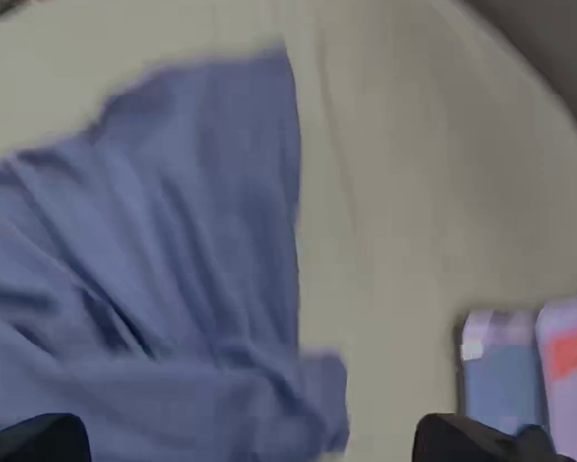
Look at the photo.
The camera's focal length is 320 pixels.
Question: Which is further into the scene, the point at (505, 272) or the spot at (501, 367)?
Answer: The point at (505, 272).

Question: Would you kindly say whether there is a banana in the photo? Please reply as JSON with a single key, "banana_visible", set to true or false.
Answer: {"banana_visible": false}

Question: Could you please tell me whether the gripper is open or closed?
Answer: Open

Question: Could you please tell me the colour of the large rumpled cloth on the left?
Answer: Blue, slightly purplish

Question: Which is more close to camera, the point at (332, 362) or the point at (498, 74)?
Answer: The point at (332, 362).

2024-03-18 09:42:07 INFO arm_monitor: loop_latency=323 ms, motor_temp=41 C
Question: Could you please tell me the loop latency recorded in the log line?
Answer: 323 ms

